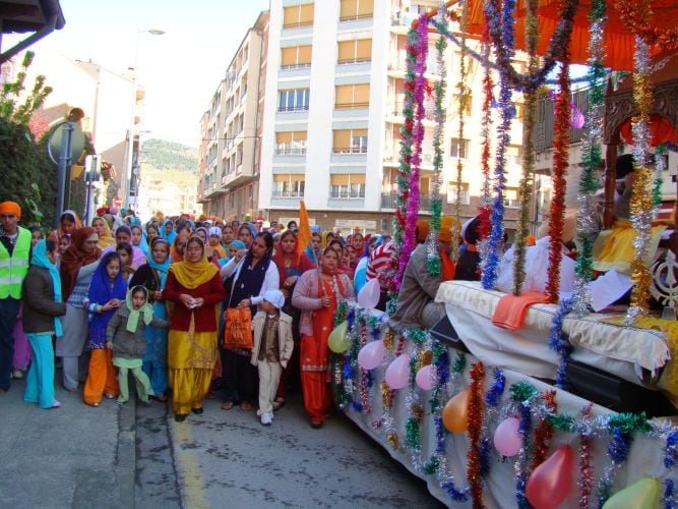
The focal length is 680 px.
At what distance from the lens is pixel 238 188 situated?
2268 inches

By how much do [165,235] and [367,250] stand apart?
519 centimetres

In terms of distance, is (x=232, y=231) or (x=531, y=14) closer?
(x=531, y=14)

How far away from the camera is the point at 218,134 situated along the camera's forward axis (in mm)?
68253

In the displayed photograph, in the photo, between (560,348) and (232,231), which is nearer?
(560,348)

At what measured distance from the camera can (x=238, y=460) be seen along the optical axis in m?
5.86

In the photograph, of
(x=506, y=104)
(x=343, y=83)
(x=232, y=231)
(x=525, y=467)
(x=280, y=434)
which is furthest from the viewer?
(x=343, y=83)

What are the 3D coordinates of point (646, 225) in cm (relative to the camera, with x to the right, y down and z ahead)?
(172, -16, 377)

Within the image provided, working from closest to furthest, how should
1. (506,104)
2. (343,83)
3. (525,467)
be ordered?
1. (525,467)
2. (506,104)
3. (343,83)

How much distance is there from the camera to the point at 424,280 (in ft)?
18.8

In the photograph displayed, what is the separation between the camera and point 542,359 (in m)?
4.11

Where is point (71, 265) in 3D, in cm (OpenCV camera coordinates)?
(-302, 12, 764)

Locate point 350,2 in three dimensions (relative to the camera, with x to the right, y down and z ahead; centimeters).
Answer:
(72, -1614, 4337)

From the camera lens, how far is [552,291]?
4301 mm

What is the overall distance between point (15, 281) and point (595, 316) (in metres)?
5.49

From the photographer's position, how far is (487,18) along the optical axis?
5033mm

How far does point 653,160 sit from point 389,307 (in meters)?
2.61

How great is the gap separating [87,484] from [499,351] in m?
3.08

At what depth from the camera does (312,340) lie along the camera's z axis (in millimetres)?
7158

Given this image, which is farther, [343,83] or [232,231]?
[343,83]

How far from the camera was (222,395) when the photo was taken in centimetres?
807

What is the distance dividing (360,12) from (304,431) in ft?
132

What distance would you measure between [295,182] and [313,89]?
6.22 metres
